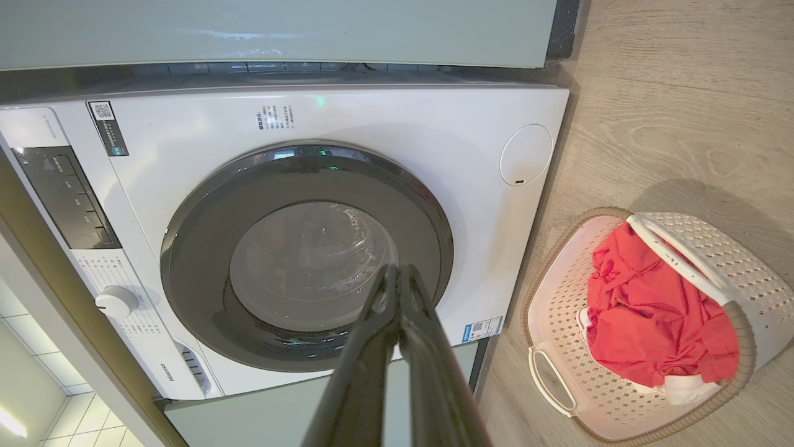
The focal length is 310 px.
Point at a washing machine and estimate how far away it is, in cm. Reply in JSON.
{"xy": [232, 191], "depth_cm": 41.0}
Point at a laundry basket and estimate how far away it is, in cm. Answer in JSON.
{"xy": [629, 418], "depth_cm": 39.5}
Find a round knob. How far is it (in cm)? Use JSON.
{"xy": [116, 302], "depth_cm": 46.2}
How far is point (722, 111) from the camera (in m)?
0.340
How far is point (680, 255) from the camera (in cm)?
30.2
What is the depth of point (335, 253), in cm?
56.8
